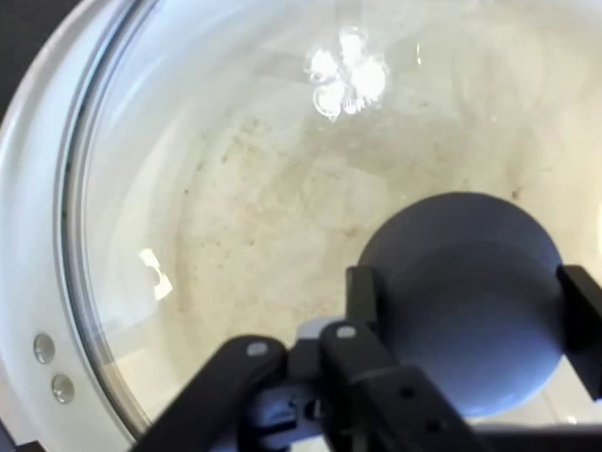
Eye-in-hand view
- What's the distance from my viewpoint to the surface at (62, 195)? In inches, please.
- Depth: 8 in.
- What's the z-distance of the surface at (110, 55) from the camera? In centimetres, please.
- I'd estimate 19 cm.
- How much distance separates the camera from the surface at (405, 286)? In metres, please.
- It's 0.15 m away.
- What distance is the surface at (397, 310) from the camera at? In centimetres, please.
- About 15 cm from the camera.
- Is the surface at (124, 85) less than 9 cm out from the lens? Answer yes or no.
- No.
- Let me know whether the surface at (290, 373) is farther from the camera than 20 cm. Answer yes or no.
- No.
